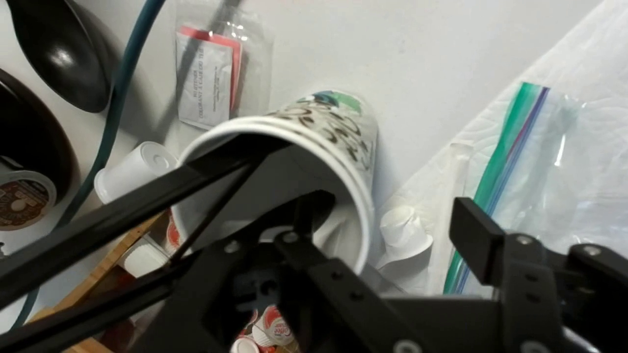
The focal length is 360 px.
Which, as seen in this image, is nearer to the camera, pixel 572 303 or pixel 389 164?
pixel 572 303

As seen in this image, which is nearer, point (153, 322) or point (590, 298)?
point (153, 322)

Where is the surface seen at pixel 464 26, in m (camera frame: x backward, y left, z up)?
(-0.211, -0.087, 0.089)

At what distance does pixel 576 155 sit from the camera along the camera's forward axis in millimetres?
223

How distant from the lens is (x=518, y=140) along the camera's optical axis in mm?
222

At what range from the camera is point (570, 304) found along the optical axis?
11.5cm

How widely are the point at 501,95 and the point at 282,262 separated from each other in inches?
7.21

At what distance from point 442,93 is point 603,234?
0.144 metres

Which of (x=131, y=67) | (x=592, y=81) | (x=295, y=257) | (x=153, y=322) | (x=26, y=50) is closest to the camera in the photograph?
(x=153, y=322)

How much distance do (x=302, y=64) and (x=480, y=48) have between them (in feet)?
0.361

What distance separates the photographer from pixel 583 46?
20.2cm

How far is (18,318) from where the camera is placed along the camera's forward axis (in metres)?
0.406

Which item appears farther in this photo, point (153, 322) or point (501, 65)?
point (501, 65)

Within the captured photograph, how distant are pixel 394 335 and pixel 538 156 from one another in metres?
0.201

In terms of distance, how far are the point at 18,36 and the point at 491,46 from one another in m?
0.315

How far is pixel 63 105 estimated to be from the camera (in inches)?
11.62

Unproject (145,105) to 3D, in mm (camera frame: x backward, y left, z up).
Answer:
(-279, 132, 56)

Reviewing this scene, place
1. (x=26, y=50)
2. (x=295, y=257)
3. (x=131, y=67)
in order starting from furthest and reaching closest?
1. (x=26, y=50)
2. (x=131, y=67)
3. (x=295, y=257)

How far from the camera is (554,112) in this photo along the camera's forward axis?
0.702 ft

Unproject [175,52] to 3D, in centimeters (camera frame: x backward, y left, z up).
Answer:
(-25.5, 9.9, 8.9)

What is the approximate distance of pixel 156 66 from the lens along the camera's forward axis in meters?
0.263

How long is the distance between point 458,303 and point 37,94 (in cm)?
35.0

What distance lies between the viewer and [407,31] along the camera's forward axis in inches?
8.61
